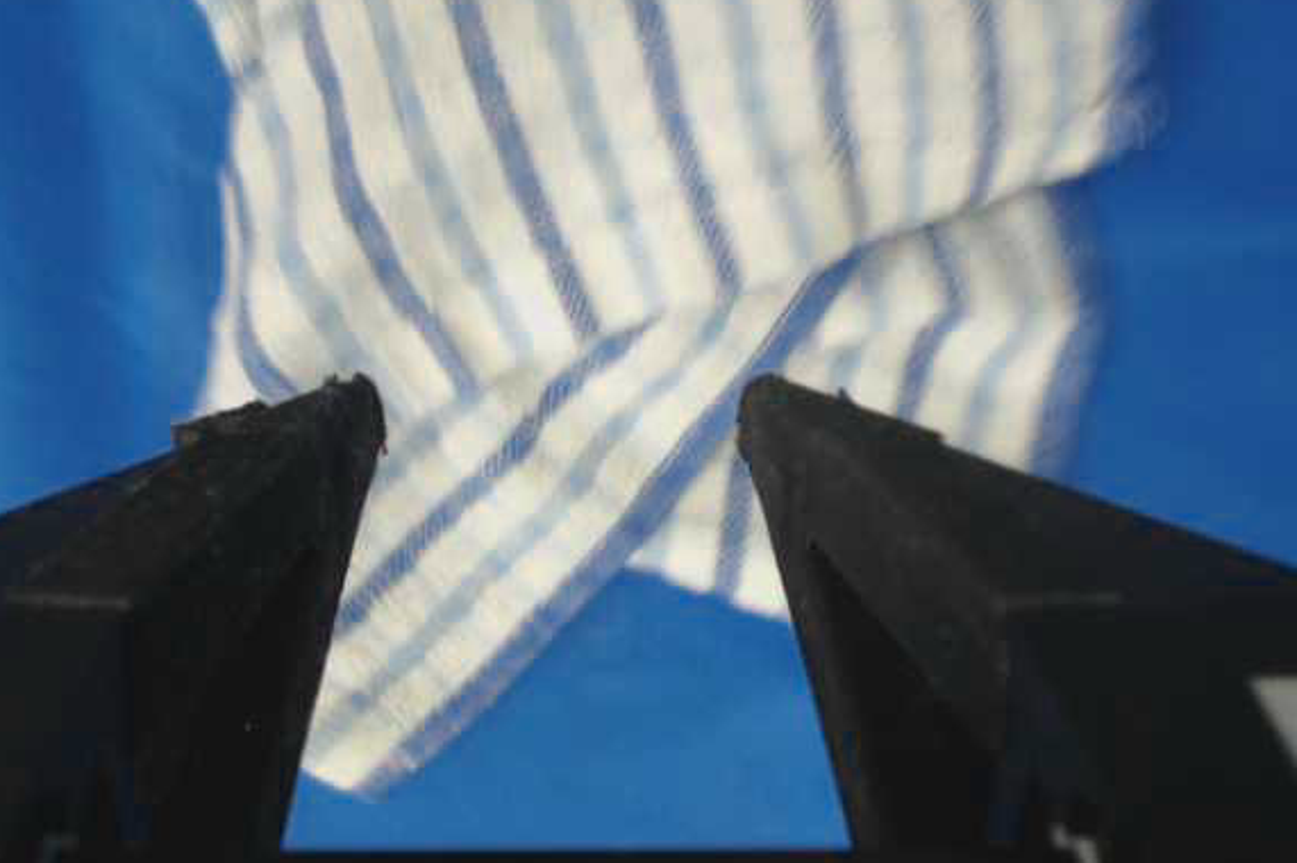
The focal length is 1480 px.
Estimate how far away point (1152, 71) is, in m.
0.276
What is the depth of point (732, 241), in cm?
27.3
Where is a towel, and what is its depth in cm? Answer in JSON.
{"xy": [653, 98], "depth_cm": 27.0}
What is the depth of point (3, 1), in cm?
27.1
